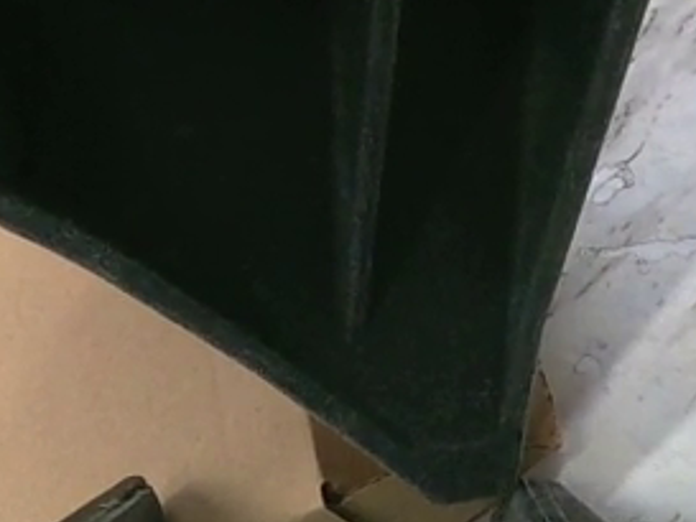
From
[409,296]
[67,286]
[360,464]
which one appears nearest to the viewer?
[409,296]

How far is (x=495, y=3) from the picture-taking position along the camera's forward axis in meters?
0.102

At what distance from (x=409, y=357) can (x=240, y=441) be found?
0.041m

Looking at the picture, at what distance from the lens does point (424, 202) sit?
11.0cm

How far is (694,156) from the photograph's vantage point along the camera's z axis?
0.169m

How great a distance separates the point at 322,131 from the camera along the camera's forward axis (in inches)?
4.02

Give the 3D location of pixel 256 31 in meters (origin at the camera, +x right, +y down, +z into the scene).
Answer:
(-0.008, -0.021, 0.096)

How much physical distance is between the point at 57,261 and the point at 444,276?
0.106 meters

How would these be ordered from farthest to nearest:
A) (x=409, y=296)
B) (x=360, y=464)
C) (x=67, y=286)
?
(x=67, y=286), (x=360, y=464), (x=409, y=296)

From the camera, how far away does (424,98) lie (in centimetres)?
10.5

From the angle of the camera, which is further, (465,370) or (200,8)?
(465,370)

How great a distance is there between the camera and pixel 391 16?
90mm

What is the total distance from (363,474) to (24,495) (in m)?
0.065

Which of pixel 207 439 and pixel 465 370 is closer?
pixel 465 370

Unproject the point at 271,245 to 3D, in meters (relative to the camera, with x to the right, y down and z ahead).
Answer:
(-0.008, -0.001, 0.107)

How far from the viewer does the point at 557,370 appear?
0.162 m

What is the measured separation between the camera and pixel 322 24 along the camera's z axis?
97mm

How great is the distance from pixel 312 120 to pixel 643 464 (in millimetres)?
78

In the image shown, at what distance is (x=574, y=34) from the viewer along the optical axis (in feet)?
0.317

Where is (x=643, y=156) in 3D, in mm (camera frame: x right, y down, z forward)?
(51, -18, 174)

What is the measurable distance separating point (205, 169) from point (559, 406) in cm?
8.1

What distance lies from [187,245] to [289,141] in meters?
0.015
